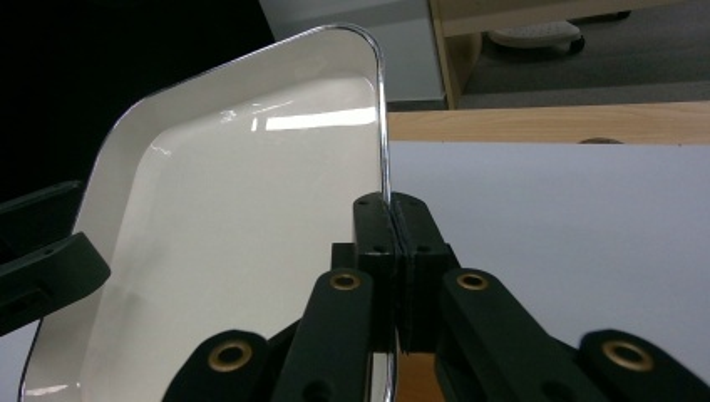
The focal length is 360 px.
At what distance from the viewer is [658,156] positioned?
294 millimetres

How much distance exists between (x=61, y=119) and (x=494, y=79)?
160.6 centimetres

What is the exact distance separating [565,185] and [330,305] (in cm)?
30.4

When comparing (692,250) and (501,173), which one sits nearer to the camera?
(692,250)

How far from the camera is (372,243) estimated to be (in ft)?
0.27

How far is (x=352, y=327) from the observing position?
0.192ft

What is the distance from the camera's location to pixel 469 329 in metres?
0.06

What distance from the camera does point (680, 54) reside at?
1354mm

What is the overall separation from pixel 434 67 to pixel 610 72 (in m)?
0.68

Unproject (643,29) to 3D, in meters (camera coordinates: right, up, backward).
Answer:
(1.242, 0.738, -1.540)

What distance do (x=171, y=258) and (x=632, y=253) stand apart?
0.970ft

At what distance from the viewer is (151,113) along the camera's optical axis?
0.24 metres

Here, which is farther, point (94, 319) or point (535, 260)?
point (535, 260)

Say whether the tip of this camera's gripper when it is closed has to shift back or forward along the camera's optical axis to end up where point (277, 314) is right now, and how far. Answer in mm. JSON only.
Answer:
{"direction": "forward", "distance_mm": 53}

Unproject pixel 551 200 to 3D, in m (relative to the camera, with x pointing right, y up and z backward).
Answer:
(0.163, 0.001, -0.297)

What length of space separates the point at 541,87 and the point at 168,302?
1.62 m

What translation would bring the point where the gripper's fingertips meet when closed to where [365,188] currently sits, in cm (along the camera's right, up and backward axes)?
(-0.3, 1.4, -5.5)

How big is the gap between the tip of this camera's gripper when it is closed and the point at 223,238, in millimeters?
116

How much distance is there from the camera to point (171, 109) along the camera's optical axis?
0.799 feet

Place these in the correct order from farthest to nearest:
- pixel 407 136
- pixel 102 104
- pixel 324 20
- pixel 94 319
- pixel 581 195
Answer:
1. pixel 324 20
2. pixel 102 104
3. pixel 407 136
4. pixel 581 195
5. pixel 94 319

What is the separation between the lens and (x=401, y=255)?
0.271 feet

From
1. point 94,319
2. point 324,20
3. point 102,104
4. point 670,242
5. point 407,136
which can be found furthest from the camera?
point 324,20

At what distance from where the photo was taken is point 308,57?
198mm

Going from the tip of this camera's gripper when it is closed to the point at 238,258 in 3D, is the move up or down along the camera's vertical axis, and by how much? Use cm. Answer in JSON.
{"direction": "down", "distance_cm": 2.1}

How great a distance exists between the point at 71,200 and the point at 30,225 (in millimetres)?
20

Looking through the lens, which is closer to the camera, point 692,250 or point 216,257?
point 216,257

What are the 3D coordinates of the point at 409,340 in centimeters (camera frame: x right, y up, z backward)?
(1.3, -3.1, -8.1)
